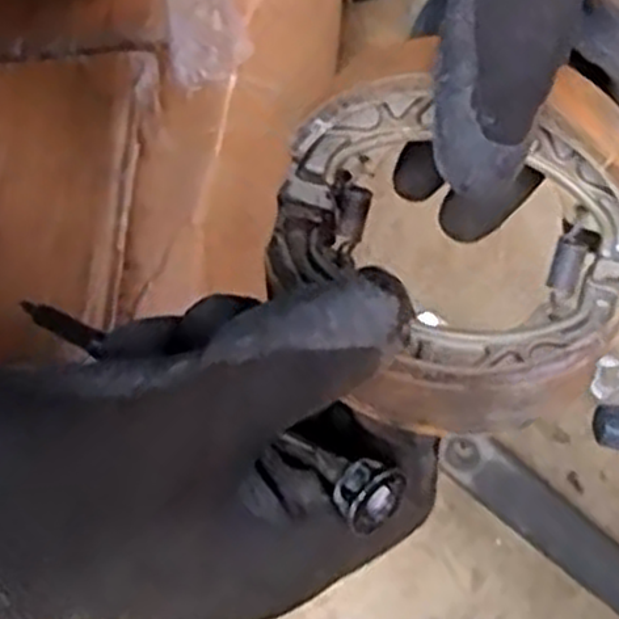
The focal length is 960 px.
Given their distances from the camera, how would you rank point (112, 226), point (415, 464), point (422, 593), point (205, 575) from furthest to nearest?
point (422, 593), point (112, 226), point (415, 464), point (205, 575)

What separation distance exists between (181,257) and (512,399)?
0.718ft

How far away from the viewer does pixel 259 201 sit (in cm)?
47.8

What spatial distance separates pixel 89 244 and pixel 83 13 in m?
0.118

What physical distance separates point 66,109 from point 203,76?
6.3cm

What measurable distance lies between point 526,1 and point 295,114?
0.999 ft

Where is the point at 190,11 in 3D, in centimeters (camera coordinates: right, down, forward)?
(-5.2, -13.1, 41.8)

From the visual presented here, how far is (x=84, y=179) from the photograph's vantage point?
414mm

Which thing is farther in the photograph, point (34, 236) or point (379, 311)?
point (34, 236)

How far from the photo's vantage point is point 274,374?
0.214m

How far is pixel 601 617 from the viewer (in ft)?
1.852

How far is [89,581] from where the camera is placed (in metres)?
0.220

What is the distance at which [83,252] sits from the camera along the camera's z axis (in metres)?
0.404

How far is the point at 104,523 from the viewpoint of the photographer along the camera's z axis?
21.2cm

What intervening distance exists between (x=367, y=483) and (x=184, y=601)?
0.048m

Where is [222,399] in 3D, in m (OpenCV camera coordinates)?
(-0.018, 0.019, 0.214)

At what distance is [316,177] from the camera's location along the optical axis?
0.260m

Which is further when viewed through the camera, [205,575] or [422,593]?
[422,593]

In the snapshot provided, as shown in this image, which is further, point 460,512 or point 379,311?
point 460,512

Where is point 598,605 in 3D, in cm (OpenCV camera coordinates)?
(17.0, 17.2, 56.5)

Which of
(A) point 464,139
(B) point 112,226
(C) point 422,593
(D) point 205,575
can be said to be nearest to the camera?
(A) point 464,139

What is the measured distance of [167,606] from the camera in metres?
0.229

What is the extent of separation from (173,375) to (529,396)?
0.084m
